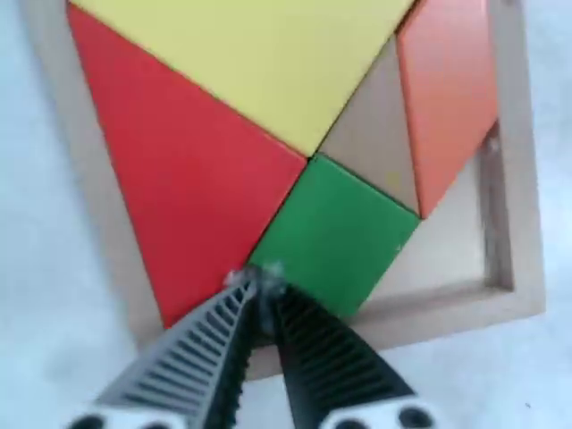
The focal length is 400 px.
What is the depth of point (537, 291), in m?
0.119
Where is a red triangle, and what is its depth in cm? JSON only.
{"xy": [180, 188], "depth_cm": 10.2}
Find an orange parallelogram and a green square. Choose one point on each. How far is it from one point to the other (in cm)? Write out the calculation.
Orange parallelogram: pixel (447, 89), depth ≈ 10.1 cm
Green square: pixel (340, 232), depth ≈ 10.7 cm
Offset across the image ≈ 4.4 cm
Depth offset = 10.7 - 10.1 = 0.6 cm
Distance = sqrt(offset across the image^2 + depth offset^2) = sqrt(4.4^2 + 0.6^2) = 4.4 cm
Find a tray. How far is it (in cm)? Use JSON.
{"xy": [514, 224], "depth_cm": 11.4}
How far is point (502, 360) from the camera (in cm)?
13.5
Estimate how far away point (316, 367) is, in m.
0.089
